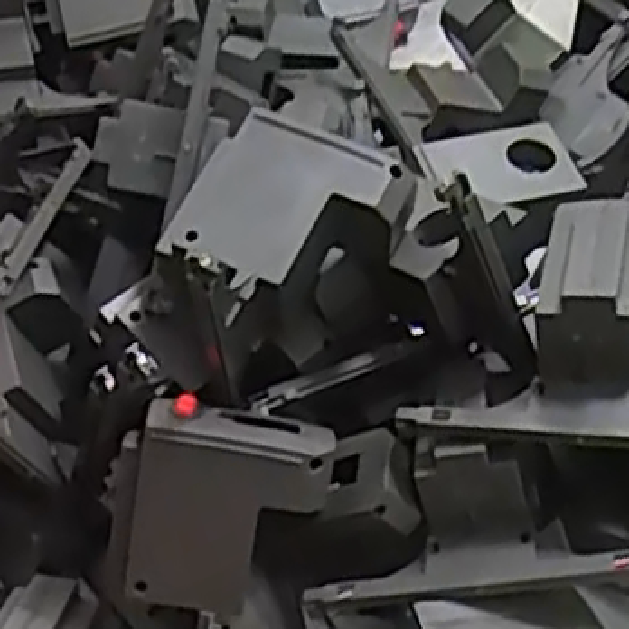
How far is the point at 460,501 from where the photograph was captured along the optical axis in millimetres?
440

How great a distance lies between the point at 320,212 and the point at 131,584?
0.541 ft

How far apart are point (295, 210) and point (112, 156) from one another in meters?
0.12

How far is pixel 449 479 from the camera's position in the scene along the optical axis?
438mm

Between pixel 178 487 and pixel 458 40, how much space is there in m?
0.42

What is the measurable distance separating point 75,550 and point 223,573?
111 millimetres

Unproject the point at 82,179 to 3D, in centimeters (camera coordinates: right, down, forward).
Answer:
(-12.2, -7.1, 58.8)

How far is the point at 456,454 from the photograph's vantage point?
0.43m

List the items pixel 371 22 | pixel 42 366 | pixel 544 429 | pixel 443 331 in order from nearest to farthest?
pixel 544 429 → pixel 443 331 → pixel 42 366 → pixel 371 22

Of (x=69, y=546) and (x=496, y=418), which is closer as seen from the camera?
(x=496, y=418)

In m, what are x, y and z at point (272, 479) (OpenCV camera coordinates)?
(-0.016, 0.064, 0.429)

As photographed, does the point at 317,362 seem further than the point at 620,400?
Yes

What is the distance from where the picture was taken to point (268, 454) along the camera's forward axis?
42.9 cm

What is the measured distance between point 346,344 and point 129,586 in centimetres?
14.7

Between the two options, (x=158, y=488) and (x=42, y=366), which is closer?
(x=158, y=488)

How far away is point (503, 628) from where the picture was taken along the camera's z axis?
422mm

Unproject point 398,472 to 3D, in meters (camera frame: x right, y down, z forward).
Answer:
(0.034, 0.063, 0.447)

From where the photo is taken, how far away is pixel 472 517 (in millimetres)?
442

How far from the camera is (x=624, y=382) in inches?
16.88

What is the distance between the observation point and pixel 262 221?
444 mm

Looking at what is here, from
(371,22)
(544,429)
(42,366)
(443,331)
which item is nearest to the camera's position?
(544,429)

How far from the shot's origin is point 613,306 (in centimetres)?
41.7

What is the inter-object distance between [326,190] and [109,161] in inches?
4.72
